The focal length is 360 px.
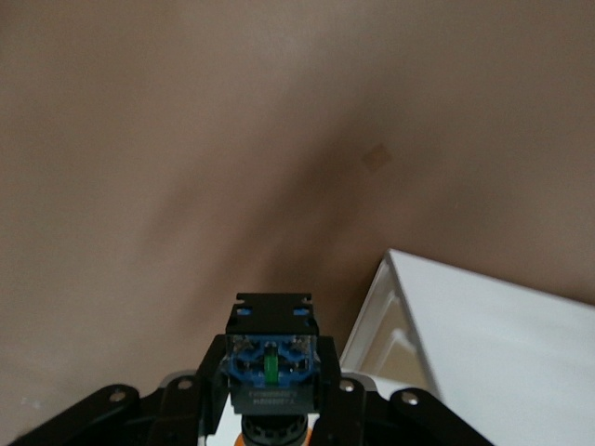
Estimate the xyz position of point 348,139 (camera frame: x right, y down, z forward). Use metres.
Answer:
(0.054, -0.095, 0.403)

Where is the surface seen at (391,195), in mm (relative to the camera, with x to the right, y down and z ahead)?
(110, -34, 429)

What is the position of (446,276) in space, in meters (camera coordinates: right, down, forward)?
(0.173, 0.061, 0.422)

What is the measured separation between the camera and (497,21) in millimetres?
348

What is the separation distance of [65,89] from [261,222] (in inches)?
10.32

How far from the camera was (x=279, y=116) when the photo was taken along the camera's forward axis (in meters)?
0.395

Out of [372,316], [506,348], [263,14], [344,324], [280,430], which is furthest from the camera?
[344,324]

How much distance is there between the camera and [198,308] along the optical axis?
51.0 cm

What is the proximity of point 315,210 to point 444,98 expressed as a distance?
0.189 meters

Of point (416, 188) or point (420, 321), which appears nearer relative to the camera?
point (420, 321)

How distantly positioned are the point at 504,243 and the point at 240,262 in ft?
1.109

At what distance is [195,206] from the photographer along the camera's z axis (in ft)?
1.458

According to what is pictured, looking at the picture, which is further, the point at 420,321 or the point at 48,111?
the point at 48,111

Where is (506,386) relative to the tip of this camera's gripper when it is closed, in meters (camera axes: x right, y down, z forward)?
(0.169, 0.065, 0.108)

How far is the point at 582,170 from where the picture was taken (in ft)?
1.335

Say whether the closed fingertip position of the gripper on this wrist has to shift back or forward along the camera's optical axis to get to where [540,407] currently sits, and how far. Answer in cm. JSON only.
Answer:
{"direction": "forward", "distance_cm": 9.8}

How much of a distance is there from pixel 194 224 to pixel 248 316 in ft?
1.107

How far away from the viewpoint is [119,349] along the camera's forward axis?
21.61 inches

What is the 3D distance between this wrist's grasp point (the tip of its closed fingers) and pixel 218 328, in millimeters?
386

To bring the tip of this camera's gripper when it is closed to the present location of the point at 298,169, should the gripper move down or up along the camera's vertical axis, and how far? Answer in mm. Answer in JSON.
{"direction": "up", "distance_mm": 124}

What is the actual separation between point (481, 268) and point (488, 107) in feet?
0.666

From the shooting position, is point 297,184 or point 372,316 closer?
point 297,184

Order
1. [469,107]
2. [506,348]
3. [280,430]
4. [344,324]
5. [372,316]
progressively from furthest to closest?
1. [344,324]
2. [372,316]
3. [469,107]
4. [506,348]
5. [280,430]

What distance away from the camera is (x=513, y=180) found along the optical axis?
41.5cm

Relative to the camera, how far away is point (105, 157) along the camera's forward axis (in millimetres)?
422

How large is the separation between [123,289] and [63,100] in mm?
252

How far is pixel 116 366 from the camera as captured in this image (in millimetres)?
563
